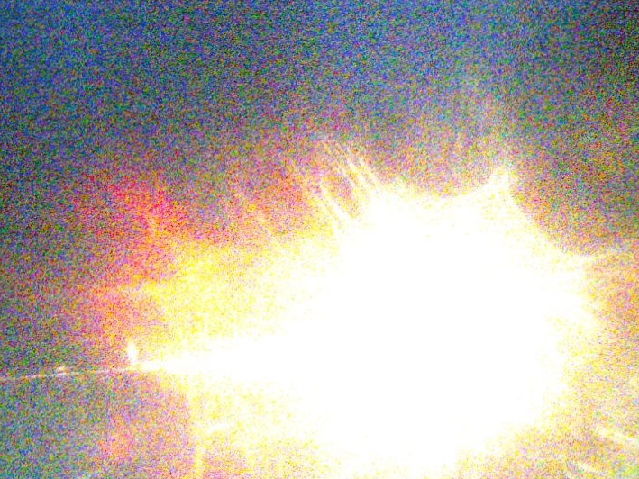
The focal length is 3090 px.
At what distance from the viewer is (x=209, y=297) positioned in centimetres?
3123

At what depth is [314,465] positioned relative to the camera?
3119cm

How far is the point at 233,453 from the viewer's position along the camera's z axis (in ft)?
103

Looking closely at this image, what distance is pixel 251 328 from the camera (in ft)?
103

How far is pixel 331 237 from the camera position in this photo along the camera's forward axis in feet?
103

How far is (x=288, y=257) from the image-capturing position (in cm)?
3136

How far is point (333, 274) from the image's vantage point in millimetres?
31256

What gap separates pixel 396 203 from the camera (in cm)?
3133

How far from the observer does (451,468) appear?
31240mm
